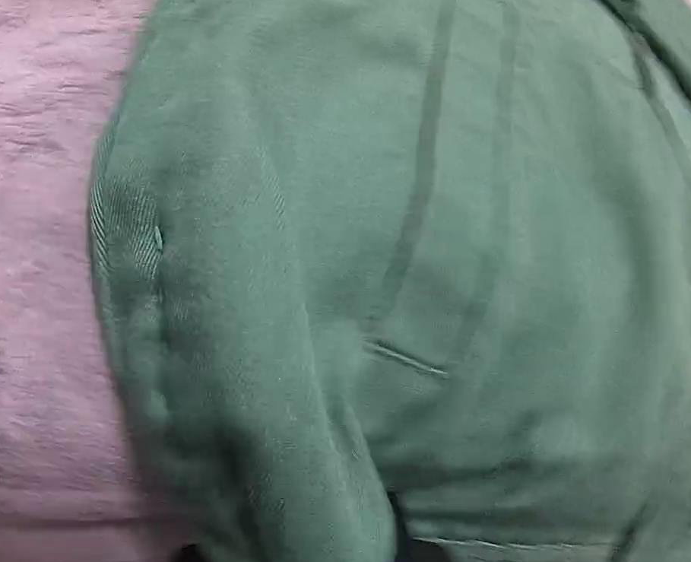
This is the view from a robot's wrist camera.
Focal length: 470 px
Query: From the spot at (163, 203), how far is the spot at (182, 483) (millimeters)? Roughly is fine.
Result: 50 millimeters.
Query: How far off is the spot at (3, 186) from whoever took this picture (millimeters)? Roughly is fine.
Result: 69 millimeters.
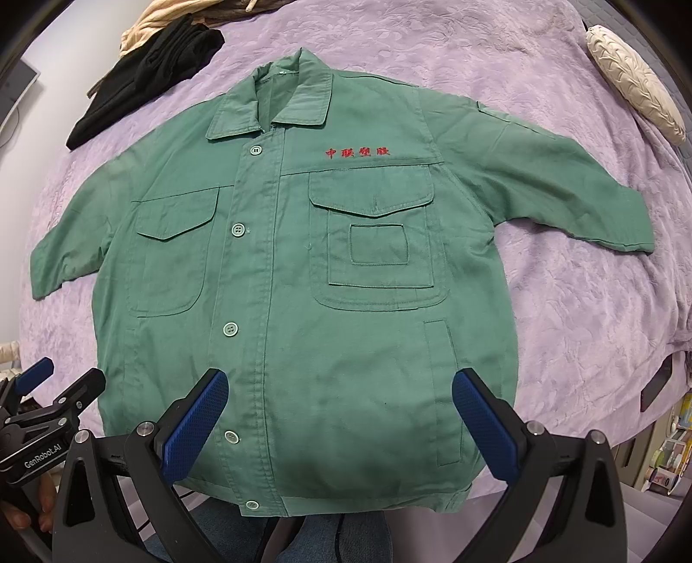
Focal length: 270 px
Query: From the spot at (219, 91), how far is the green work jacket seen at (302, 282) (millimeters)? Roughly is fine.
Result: 374 millimeters.
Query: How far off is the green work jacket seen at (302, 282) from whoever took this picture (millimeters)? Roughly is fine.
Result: 255 millimeters.
